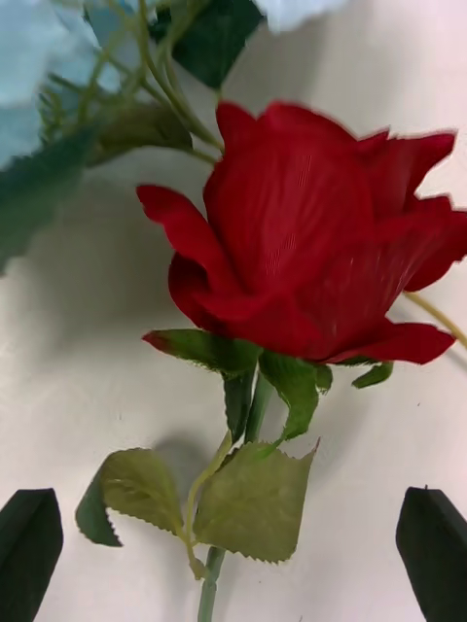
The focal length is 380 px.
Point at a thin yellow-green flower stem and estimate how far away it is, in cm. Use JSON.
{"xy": [423, 305], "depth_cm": 15.8}
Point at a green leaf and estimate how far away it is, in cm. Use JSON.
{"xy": [253, 503], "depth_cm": 10.7}
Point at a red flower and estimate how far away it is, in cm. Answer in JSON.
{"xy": [297, 231], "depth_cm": 8.2}
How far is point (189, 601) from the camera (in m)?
0.147
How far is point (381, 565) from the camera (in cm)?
15.5
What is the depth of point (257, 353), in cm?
10.9
